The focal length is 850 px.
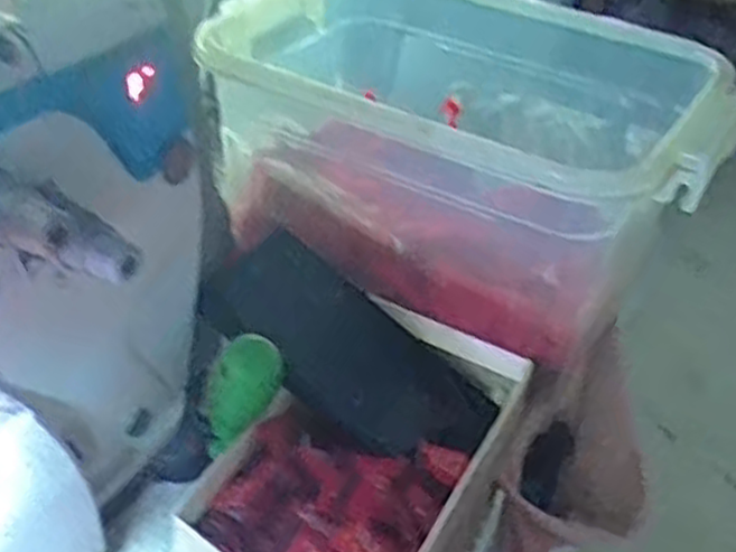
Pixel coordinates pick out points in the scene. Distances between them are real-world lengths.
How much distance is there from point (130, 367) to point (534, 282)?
20.4 cm

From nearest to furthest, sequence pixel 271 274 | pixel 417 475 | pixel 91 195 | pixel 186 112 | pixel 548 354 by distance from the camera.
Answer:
pixel 91 195 → pixel 186 112 → pixel 417 475 → pixel 548 354 → pixel 271 274

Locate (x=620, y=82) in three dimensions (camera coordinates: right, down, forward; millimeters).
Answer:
(150, -116, 518)

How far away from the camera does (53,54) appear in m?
0.31

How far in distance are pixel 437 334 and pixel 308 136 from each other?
129 millimetres

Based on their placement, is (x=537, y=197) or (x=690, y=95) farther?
(x=690, y=95)

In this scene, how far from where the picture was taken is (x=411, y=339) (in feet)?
1.57

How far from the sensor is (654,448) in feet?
4.63

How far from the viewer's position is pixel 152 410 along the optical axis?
0.42 metres

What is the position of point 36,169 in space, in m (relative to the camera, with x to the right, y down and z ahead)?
(-0.118, -0.038, 0.299)

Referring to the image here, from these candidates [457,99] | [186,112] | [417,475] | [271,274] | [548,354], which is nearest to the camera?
[186,112]

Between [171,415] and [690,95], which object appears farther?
[690,95]

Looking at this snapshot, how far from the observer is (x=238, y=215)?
1.722ft

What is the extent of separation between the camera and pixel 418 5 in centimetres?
54.5

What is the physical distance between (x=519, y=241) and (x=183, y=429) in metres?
0.20

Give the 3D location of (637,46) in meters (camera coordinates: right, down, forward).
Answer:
(0.154, -0.131, 0.498)

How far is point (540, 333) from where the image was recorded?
45.0cm

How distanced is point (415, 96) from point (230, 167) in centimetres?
16.2

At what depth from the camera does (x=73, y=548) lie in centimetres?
35.8

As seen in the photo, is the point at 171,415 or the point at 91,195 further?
the point at 171,415

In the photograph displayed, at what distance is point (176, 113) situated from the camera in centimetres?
36.3

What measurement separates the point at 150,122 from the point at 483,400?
0.24m

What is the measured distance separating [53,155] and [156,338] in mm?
126
